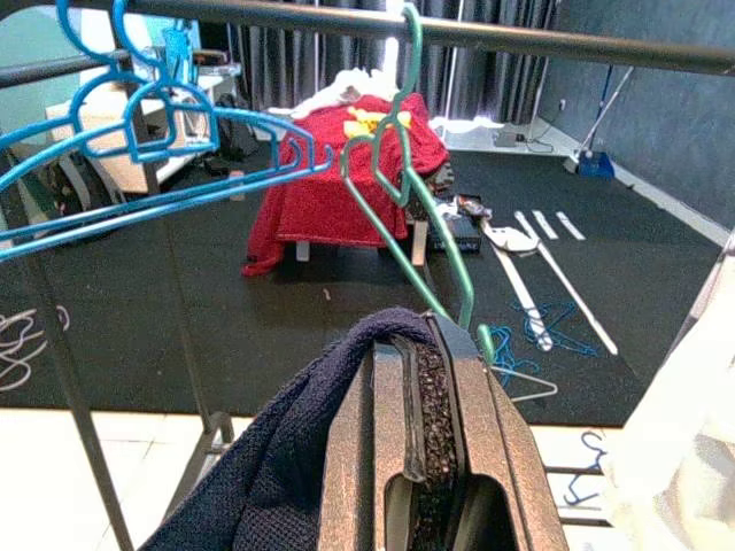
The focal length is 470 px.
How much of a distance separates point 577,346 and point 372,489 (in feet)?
4.95

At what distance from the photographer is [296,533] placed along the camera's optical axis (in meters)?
0.11

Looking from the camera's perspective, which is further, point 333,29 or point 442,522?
point 333,29

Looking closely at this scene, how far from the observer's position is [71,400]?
0.59 metres

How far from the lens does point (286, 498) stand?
102 mm

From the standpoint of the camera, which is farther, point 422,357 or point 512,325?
point 512,325

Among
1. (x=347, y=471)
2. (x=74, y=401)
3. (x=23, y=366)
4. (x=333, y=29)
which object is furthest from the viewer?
(x=23, y=366)

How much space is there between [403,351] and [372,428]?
0.064 feet

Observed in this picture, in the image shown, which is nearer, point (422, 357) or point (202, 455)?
point (422, 357)

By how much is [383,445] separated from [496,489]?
1.7cm

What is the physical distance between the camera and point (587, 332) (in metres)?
1.48

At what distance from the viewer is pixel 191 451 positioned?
103.1cm

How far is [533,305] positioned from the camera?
5.226ft

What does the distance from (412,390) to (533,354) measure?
4.586ft

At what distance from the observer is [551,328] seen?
1488mm

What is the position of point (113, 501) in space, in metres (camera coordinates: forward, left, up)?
(0.639, 0.350, -0.319)

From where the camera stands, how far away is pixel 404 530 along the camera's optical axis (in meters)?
0.07

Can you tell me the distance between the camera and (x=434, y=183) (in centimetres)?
152.5

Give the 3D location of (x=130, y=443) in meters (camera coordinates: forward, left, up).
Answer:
(1.041, 0.532, -0.390)

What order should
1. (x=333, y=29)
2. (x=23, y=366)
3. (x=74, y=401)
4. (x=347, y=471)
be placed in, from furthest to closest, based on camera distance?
1. (x=23, y=366)
2. (x=74, y=401)
3. (x=333, y=29)
4. (x=347, y=471)

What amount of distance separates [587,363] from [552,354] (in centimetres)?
9.7

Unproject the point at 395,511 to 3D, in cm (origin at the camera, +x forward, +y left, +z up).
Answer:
(6.5, -0.4, -3.4)
